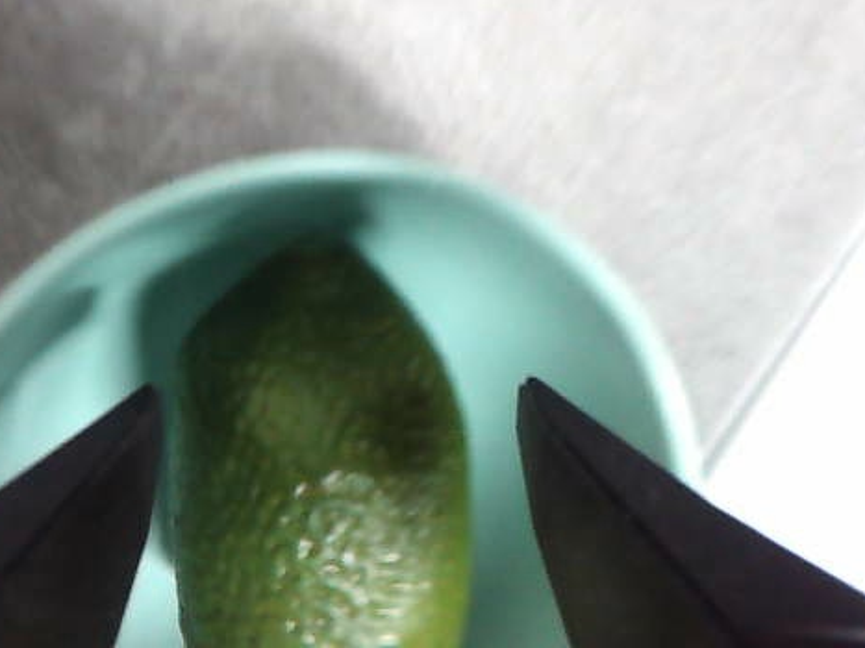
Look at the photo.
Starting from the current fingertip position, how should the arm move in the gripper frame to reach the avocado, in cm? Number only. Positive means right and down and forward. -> -0.5, +0.7, -0.6
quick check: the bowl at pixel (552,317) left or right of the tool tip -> right
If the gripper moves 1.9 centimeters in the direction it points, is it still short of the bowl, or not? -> Yes
